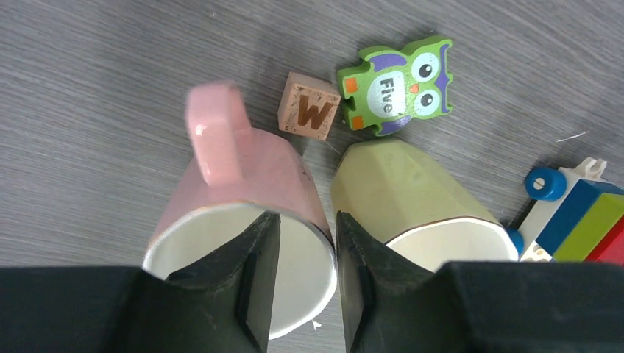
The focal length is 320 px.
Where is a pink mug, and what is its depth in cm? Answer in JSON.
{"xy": [248, 178], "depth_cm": 13.1}
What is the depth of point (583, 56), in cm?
22.1
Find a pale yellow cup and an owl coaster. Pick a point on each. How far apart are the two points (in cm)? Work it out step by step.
Pale yellow cup: at (395, 189), depth ≈ 15.6 cm
Owl coaster: at (393, 88), depth ≈ 19.8 cm
Offset across the image ≈ 6.2 cm
Depth offset = 19.8 − 15.6 = 4.2 cm
Distance = √(offset across the image² + depth offset²) = √(6.2² + 4.2²) = 7.5 cm
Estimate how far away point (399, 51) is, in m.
0.188
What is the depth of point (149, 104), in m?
0.204
